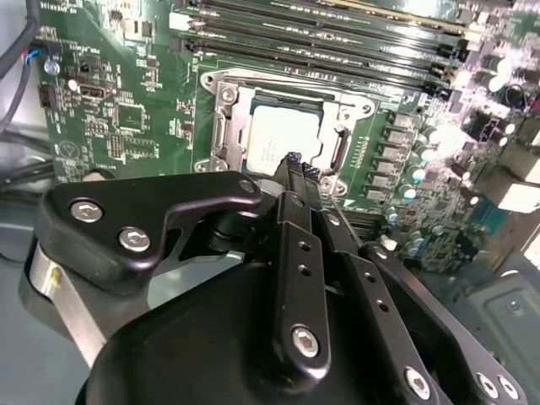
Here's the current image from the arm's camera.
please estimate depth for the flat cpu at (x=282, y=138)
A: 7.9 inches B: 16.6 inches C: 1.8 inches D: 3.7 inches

A

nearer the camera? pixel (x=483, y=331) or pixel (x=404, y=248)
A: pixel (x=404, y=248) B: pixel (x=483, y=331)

B

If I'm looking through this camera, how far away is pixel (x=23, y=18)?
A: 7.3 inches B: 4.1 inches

A

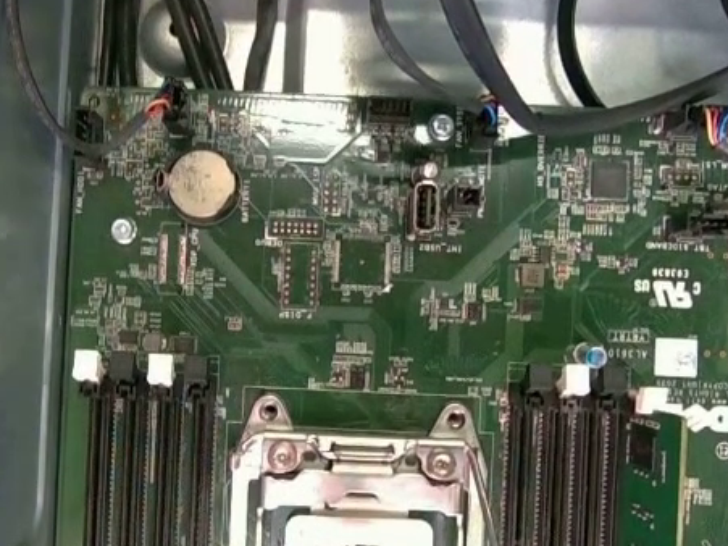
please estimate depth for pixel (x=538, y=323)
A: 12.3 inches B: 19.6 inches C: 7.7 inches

C

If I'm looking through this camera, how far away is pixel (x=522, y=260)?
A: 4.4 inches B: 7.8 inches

B

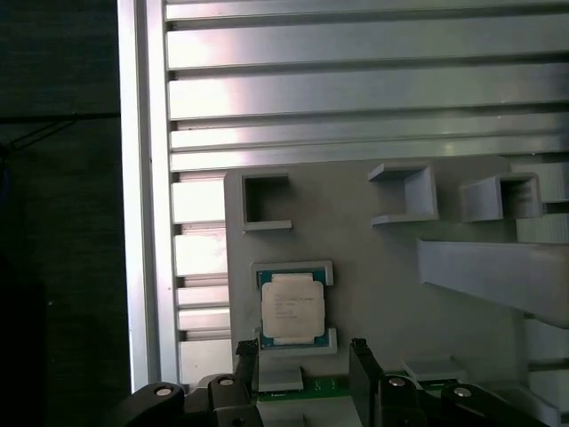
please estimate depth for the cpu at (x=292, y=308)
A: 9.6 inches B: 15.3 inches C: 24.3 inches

A

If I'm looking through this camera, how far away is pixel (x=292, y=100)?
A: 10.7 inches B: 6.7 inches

A

